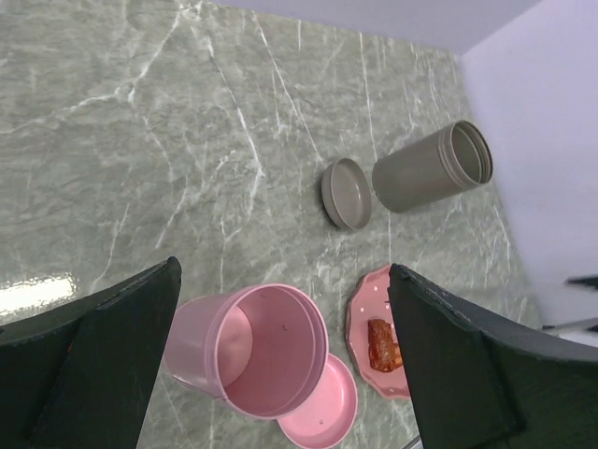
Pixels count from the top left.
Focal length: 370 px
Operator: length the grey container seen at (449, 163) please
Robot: 18.5cm.
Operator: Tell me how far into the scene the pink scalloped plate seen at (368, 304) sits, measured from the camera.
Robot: 55.0cm.
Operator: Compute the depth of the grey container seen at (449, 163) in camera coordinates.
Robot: 51.1cm.
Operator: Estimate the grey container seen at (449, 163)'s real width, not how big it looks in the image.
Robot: 9.4cm.
